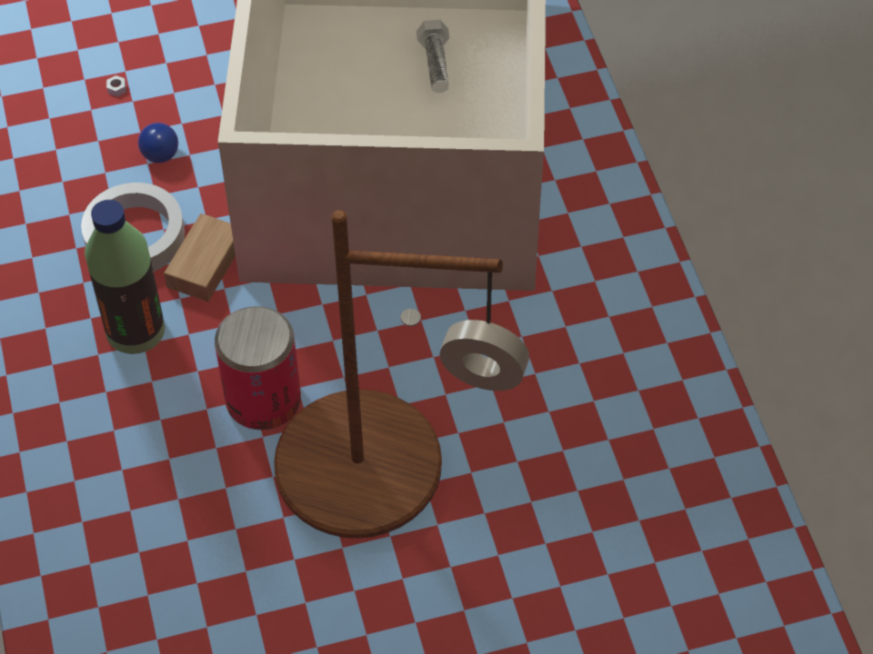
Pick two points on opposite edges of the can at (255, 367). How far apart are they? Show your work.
Physical span ≈ 7.2 cm
Endpoints: (219, 372), (296, 363)
Apparent span = √((296 - 219)² + (372 - 363)²) = 78 px
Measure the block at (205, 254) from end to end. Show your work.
Physical span ≈ 8.6 cm
Endpoints: (183, 292), (224, 222)
Apparent span = √((224 - 183)² + (292 - 222)²) = 81 px
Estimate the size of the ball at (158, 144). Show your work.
Physical span ≈ 4.2 cm
Endpoints: (158, 123), (158, 163)
Apparent span = 163 - 123 = 40 px
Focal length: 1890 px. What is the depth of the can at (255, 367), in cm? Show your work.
Distance from the camera = focal length · physical span / apparent span = 1890 · 7.2 / 78 = 174.5 cm
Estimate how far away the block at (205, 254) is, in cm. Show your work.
Distance from the camera = focal length · physical span / apparent span = 1890 · 8.6 / 81 = 200.7 cm
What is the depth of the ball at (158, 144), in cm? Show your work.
Distance from the camera = focal length · physical span / apparent span = 1890 · 4.2 / 40 = 198.4 cm
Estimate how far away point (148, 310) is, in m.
1.833
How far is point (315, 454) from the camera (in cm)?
179.4
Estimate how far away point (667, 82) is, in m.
3.077
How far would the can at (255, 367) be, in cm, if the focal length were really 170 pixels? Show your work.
Distance from the camera = focal length · physical span / apparent span = 170 · 7.2 / 78 = 15.7 cm
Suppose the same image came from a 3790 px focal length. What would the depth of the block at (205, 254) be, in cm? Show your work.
Distance from the camera = focal length · physical span / apparent span = 3790 · 8.6 / 81 = 402.4 cm
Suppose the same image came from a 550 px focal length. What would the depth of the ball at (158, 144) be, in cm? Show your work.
Distance from the camera = focal length · physical span / apparent span = 550 · 4.2 / 40 = 57.8 cm
